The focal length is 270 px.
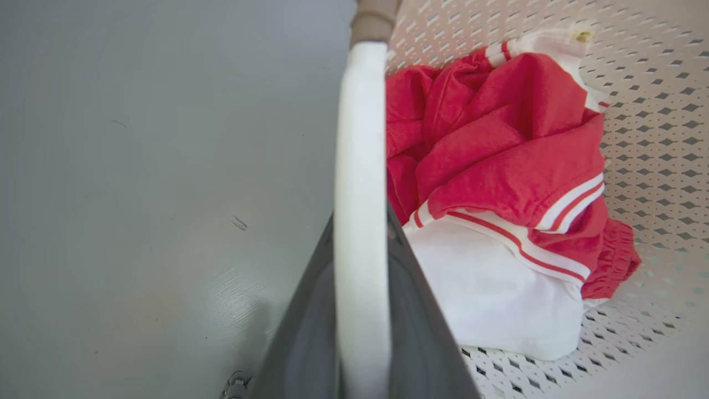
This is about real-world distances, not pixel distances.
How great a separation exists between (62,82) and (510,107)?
460 mm

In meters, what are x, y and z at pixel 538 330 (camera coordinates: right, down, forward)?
(0.123, 0.093, 0.174)

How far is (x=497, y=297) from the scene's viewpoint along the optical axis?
0.176 metres

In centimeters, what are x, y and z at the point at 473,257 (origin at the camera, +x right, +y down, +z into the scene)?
(7.8, 4.4, 17.4)

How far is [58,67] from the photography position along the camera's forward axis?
28.9 centimetres

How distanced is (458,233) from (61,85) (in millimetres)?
449

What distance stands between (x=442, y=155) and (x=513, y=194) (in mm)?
45

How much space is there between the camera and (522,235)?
16.5 cm

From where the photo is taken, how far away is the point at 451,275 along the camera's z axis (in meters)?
0.176

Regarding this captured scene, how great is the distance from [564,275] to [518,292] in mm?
31

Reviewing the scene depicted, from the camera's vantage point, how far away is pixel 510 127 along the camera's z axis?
0.530 ft

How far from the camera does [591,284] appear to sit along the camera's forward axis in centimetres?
19.1

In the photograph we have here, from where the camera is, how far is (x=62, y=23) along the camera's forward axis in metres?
0.290

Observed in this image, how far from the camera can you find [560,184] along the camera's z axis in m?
0.154

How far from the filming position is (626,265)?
194 mm

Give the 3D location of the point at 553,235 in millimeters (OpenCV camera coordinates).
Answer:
(125, 29, 165)

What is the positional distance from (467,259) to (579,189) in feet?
0.256

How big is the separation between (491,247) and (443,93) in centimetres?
10.7
